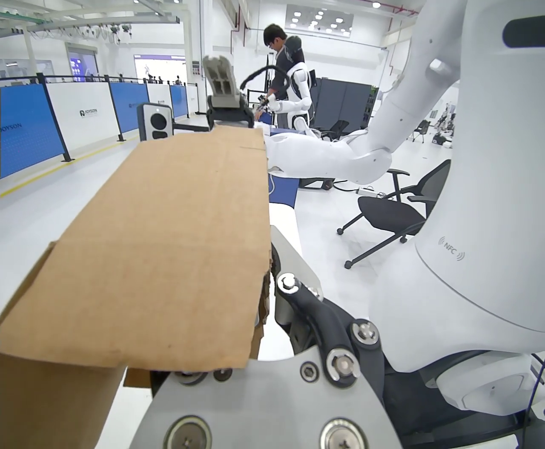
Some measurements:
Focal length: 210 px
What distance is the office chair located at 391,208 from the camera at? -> 145.7cm from the camera.
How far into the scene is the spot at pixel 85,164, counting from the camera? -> Roughly 273.3cm from the viewpoint.
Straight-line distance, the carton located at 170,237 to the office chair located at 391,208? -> It's about 168.7cm.
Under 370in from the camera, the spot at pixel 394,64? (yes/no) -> Yes
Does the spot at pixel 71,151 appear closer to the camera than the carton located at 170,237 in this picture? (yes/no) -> No
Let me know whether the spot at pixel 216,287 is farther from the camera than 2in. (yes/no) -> Yes
